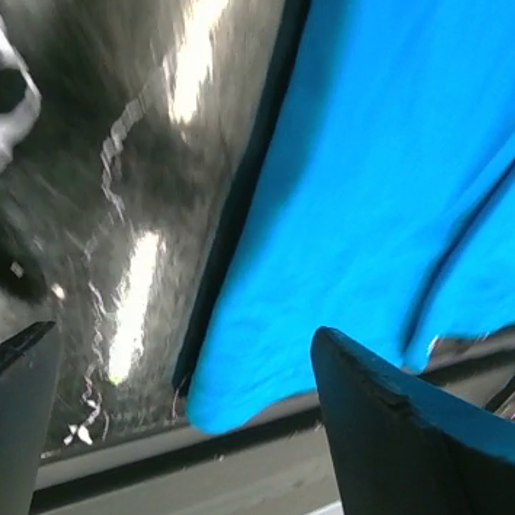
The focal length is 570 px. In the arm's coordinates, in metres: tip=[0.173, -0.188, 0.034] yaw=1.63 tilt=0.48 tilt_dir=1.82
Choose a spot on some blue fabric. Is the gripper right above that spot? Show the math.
Blue fabric: at (476, 69)
Spot straight below the gripper: (147, 276)
Offset right in the image ≈ 0.102 m
Offset up in the image ≈ 0.046 m
Image right, in the arm's axes = (cos(yaw), sin(yaw)) = (cos(1.63), sin(1.63)) = (-0.059, 0.998)
Image up, in the arm's axes = (-sin(yaw), cos(yaw)) = (-0.998, -0.059)
Move = offset right * image right + offset up * image up = 0.102 * (-0.059, 0.998) + 0.046 * (-0.998, -0.059) = (-0.052, 0.099) m
Goal = tip + move = (0.173, -0.188) + (-0.052, 0.099) = (0.121, -0.089) m
Length of the move = sqrt((-0.052)^2 + 0.099^2) = 0.112 m
Lined up (within 0.02 m)? 0.112 >= 0.02, so no
